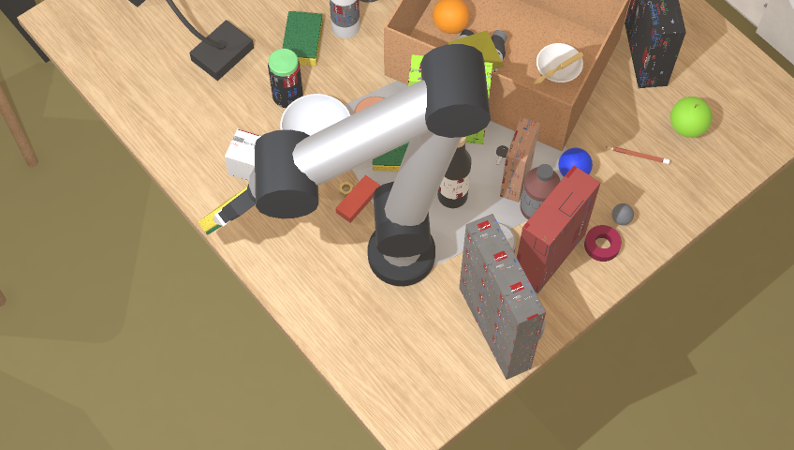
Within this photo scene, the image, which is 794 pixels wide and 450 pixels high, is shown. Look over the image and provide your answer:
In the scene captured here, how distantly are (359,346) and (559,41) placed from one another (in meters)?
0.793

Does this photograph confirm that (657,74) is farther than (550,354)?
Yes

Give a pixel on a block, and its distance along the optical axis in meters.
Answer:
[357, 199], 2.579 meters

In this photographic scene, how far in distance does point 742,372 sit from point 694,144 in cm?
69.7

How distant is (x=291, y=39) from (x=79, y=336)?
92.6 cm

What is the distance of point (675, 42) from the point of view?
257.8cm

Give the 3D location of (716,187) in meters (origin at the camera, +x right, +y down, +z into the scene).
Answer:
(0.633, -0.075, 2.618)

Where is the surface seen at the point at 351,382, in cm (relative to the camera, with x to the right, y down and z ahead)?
(-8.4, 28.9, 243.6)

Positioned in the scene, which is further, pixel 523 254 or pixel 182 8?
pixel 182 8

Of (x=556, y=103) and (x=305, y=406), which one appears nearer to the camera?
(x=556, y=103)

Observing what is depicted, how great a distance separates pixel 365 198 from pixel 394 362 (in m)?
0.336

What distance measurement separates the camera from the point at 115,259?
3216 millimetres

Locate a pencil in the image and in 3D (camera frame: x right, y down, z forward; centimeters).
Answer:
(639, 155), at (48.3, -13.9, 263.9)

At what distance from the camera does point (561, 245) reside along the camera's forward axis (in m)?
2.418

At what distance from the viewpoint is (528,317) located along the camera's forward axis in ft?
7.210

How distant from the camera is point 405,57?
8.642 ft

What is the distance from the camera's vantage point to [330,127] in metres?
2.058

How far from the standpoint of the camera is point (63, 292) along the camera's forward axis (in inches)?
125.06

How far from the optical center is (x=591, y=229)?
255.5cm
